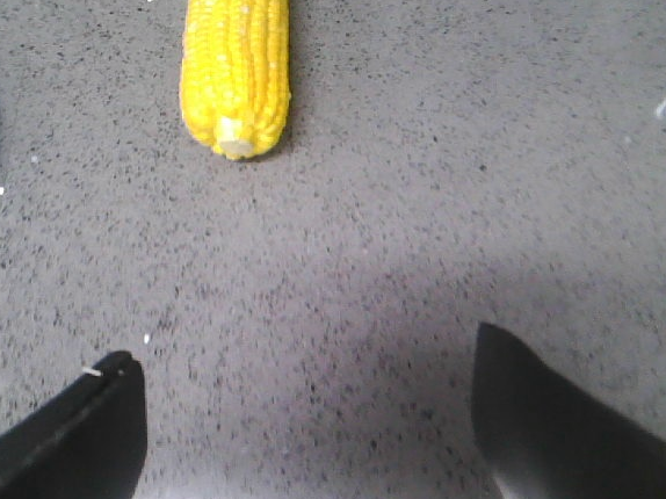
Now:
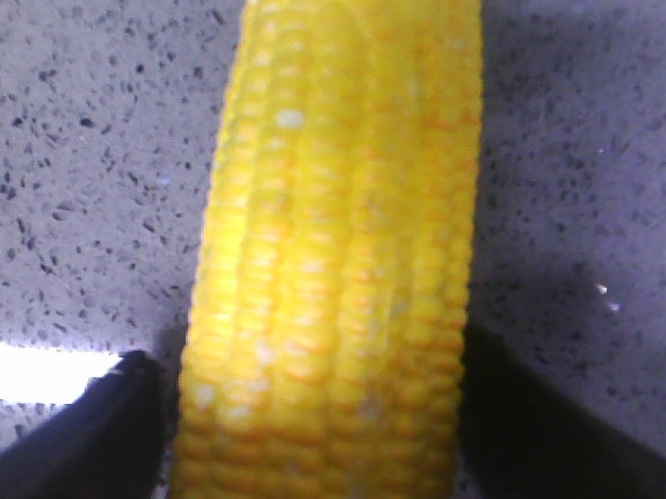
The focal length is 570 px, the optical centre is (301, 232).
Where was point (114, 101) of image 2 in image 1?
[150, 4]
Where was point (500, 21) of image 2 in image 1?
out of view
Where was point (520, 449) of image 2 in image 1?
on the gripper
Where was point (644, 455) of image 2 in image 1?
on the gripper
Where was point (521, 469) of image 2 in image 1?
on the gripper
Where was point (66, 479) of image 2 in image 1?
on the gripper
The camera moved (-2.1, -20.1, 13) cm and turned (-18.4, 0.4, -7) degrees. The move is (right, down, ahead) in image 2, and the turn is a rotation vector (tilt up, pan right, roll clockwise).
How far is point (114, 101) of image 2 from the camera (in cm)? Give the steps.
Match in image 1: (150, 4)
Lens distortion: small
Corrected for the turn = (150, 4) rotated by (18.4, -0.4, 7) degrees = (160, -273)
Shift in y = -273 - 101 = -374 px
Pixels from centre = -273 - 232 = -505 px
Depth = (focal length * move down - pixels from centre * move ahead) / shift = (570 * (-20.1) - (-505) * 13) / (-374) = (-11457 - (-6565)) / (-374) = -4892 / (-374) = 13.1 cm
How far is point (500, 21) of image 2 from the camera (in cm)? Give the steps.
Match in image 1: out of view, so can't triangulate
Depth ~ 13.4 cm
